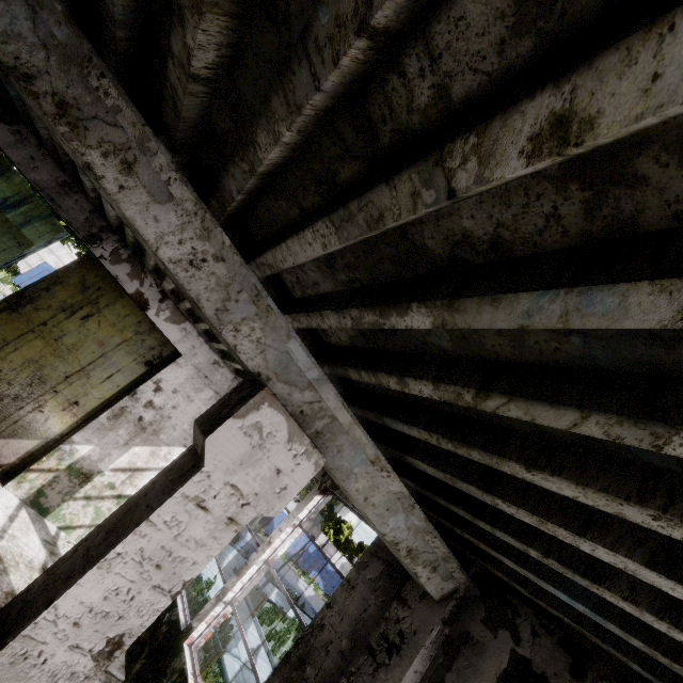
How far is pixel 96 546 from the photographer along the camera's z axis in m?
2.18

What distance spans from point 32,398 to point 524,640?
8.80 metres

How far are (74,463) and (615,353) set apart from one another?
8.91 m

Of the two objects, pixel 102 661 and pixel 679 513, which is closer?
pixel 679 513

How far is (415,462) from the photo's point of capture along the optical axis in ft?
9.88

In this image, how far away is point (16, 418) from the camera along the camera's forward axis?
21.9 feet

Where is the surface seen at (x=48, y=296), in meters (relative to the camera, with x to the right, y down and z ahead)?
(-5.89, -0.91, 6.86)

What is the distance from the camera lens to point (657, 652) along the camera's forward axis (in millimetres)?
2080

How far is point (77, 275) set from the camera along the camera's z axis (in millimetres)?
7086

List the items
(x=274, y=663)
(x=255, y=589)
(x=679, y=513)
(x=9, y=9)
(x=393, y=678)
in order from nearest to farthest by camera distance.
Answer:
1. (x=679, y=513)
2. (x=9, y=9)
3. (x=393, y=678)
4. (x=274, y=663)
5. (x=255, y=589)

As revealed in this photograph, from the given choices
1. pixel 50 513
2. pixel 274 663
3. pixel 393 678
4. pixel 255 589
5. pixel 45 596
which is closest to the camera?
pixel 45 596

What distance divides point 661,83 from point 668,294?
469mm

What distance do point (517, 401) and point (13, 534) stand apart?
8.13m

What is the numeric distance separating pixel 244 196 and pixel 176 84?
0.64 m

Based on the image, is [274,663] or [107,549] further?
[274,663]

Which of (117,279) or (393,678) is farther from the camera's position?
(117,279)

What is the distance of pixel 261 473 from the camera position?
2488 millimetres

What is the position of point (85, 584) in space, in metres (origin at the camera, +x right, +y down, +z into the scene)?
(-1.47, 1.40, 1.97)

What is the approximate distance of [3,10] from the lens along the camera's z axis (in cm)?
177

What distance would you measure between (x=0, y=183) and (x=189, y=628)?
9.25 metres

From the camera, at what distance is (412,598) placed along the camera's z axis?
3854 mm

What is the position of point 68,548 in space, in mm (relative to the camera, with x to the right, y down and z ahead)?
(-5318, 4027, 6660)

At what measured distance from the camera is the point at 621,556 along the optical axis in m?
1.70
